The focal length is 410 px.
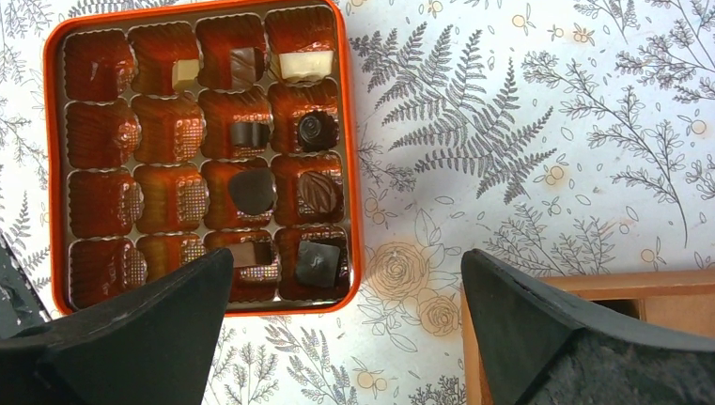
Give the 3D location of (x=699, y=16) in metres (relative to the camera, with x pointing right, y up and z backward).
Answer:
(0.226, 0.123, -0.273)

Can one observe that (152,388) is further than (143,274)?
No

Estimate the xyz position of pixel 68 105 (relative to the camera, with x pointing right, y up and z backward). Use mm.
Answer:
(-180, 60, -247)

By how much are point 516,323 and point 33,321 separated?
1.144 ft

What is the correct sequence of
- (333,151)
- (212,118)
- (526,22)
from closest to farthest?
(333,151), (212,118), (526,22)

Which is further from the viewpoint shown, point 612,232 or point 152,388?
point 612,232

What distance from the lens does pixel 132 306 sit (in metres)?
0.088

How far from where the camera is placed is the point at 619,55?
27.5 cm

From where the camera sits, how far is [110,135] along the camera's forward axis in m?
0.277

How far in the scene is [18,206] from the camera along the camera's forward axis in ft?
0.991

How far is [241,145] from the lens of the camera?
268 mm

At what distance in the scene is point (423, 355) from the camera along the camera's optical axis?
0.275 meters

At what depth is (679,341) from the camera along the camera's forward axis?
67 mm

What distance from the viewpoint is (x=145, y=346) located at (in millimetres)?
86

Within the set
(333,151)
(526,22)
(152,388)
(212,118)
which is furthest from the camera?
(526,22)

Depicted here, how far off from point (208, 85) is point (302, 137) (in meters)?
0.068

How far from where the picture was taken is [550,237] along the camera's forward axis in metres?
0.273

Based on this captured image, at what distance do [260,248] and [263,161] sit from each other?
56mm

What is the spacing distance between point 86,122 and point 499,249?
11.20 inches

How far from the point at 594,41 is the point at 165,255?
319mm

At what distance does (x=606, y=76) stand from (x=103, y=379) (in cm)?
31.7

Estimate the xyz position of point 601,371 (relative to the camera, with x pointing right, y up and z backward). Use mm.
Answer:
(41, -28, -68)

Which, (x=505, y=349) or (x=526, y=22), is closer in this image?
(x=505, y=349)
